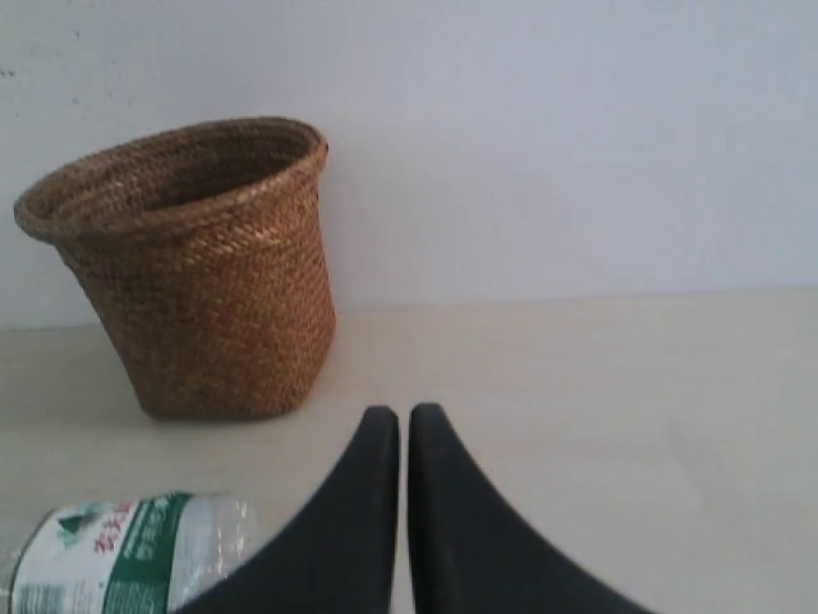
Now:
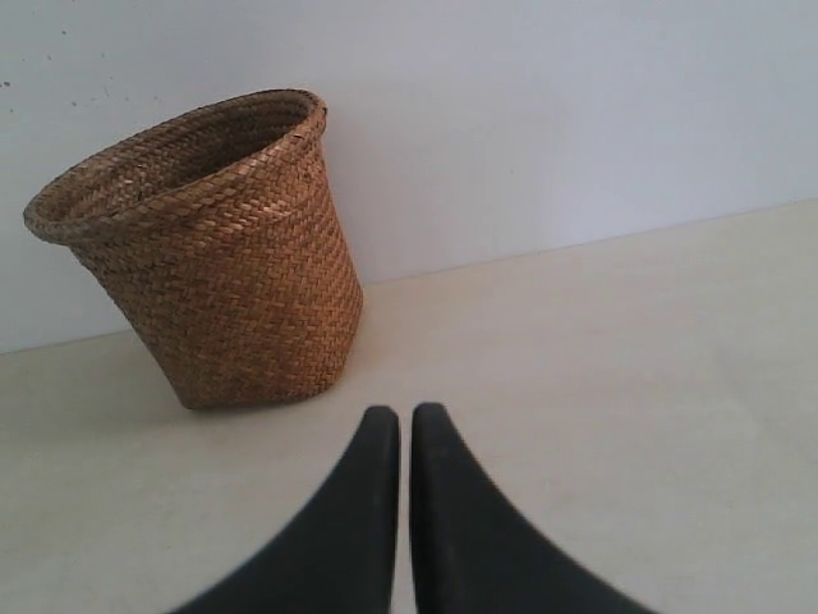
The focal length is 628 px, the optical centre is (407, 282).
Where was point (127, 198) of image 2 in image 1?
[115, 201]
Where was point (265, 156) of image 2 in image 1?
[265, 186]
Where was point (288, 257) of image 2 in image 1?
[271, 282]
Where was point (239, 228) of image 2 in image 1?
[229, 250]
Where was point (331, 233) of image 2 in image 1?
[315, 262]
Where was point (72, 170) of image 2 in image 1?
[66, 168]
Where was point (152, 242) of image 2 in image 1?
[143, 254]
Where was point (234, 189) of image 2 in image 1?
[231, 214]
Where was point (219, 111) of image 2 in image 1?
[220, 129]
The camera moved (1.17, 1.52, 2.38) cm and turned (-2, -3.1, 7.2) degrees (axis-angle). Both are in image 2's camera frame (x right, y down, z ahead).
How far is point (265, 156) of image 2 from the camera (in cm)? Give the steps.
Same point in image 1: (265, 186)
Lens distortion: small
Corrected for the turn = (265, 186) rotated by (2, 3.1, -7.2) degrees = (287, 181)
Parallax in y = 181 - 156 = 25 px
Pixels from centre = 181 - 282 = -101 px
Depth = (focal length × move down - pixels from centre × move ahead) / parallax = (628 × 1.52 - (-101) × 2.38) / 25 = (954.56 - (-240.38)) / 25 = 1194.94 / 25 = 47.8 cm
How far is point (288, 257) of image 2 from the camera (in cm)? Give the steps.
Same point in image 1: (271, 282)
Lens distortion: small
Corrected for the turn = (271, 282) rotated by (2, 3.1, -7.2) degrees = (306, 275)
Parallax in x = 306 - 288 = 18 px
Pixels from centre = 306 - 407 = -101 px
Depth = (focal length × move right - pixels from centre × move ahead) / parallax = (628 × 1.17 - (-101) × 2.38) / 18 = (734.76 - (-240.38)) / 18 = 975.14 / 18 = 54.2 cm
